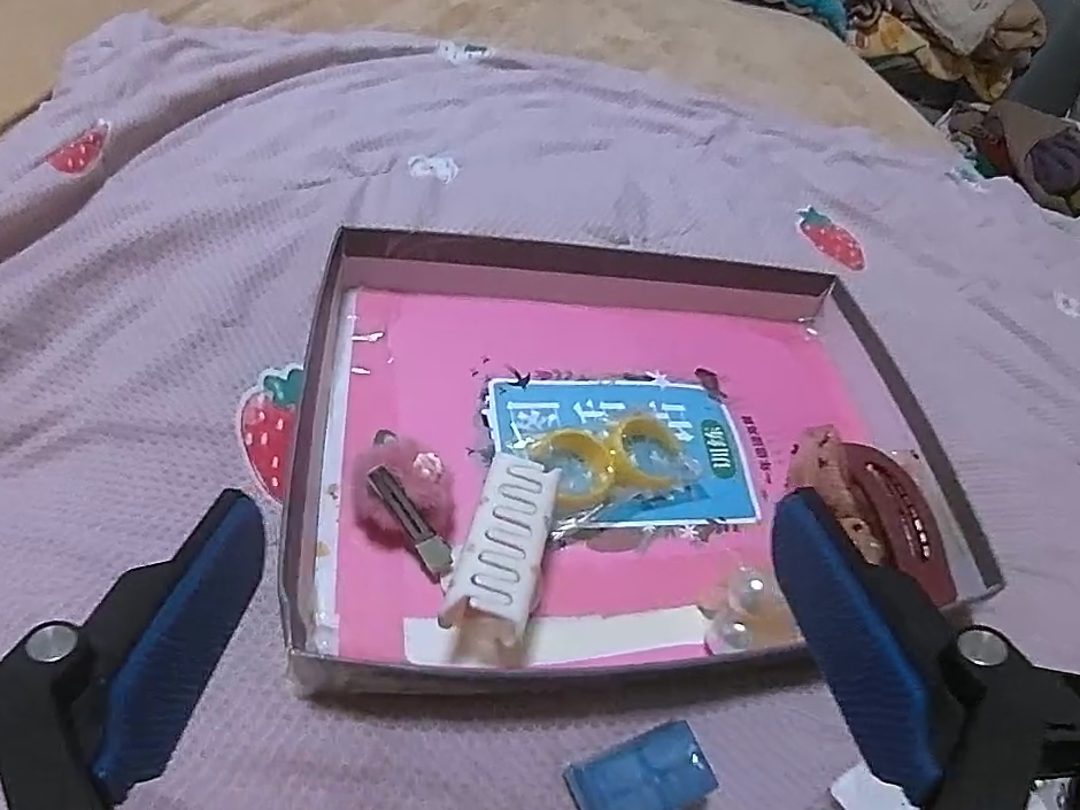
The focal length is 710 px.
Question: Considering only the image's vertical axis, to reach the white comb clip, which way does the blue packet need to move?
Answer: up

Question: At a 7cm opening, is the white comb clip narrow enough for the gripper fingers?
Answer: yep

